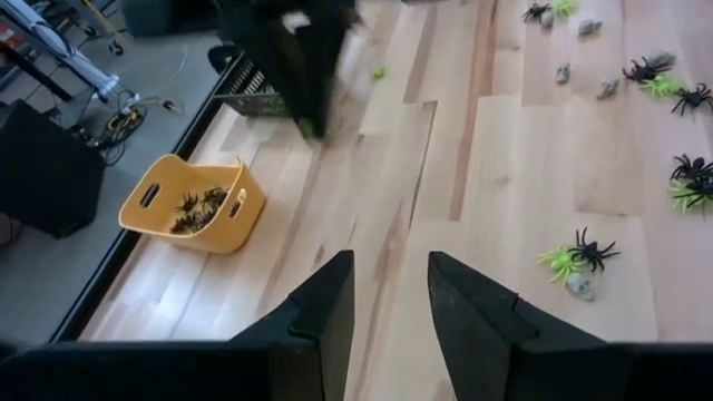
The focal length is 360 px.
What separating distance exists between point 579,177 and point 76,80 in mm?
4178

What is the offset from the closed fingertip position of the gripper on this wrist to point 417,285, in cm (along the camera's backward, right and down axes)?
(-18.6, 3.7, 4.8)

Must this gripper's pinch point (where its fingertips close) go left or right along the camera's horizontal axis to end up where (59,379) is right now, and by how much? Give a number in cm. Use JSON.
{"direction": "left", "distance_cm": 4.0}

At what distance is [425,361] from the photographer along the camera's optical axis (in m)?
0.261

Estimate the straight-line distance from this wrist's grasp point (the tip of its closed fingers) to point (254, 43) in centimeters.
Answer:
15.8

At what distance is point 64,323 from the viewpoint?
404 millimetres

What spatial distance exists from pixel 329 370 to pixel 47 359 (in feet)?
0.134

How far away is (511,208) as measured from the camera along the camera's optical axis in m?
0.302

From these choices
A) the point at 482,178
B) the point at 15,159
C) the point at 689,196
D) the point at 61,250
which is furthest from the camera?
the point at 61,250

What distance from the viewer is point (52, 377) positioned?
3.5cm

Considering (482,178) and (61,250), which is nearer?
(482,178)

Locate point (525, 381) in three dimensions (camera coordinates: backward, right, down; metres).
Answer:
(-0.056, 0.026, 0.028)

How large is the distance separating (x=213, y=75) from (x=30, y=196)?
1.319 m

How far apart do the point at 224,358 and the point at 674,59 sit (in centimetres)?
43.7

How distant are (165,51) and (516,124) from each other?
3652 mm

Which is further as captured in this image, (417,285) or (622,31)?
(622,31)

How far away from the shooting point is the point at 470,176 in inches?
13.19

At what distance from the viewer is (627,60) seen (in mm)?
340

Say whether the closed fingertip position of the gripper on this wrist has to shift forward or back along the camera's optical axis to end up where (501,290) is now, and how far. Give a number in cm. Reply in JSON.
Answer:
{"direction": "back", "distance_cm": 3.1}

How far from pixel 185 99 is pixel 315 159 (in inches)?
98.79

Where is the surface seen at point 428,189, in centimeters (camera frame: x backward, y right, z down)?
(-34.4, 6.5, -1.3)

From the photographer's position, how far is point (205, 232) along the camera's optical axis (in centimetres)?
34.4

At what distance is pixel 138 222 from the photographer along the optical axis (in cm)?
41.6

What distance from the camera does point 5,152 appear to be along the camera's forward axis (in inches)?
70.00

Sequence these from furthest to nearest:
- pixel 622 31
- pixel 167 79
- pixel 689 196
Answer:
1. pixel 167 79
2. pixel 622 31
3. pixel 689 196

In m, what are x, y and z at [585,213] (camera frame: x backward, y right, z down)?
(-0.277, 0.175, 0.007)
